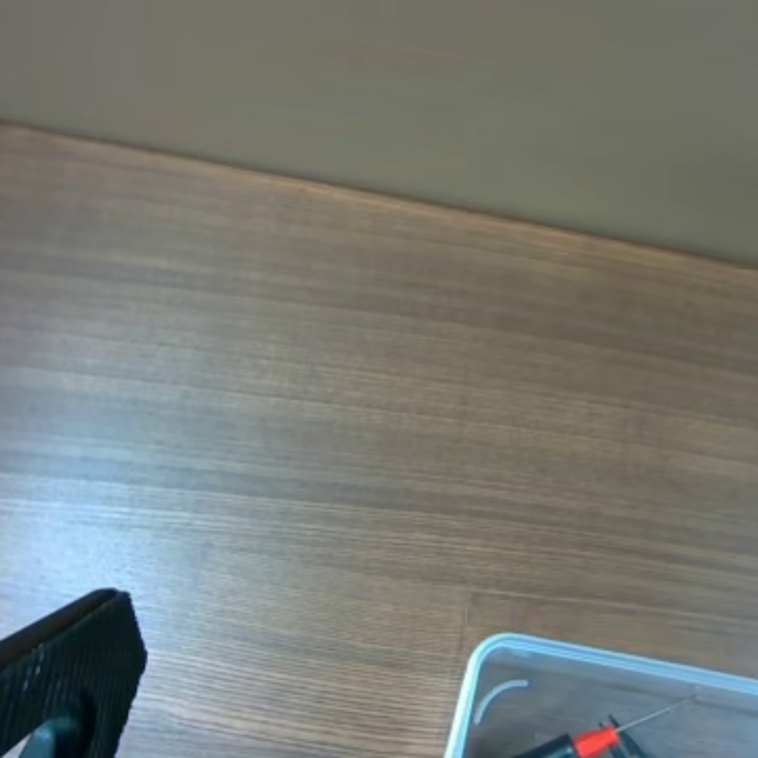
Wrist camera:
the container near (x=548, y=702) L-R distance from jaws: 0.05 m right
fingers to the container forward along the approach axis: 0.21 m
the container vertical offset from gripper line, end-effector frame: 0.28 m down
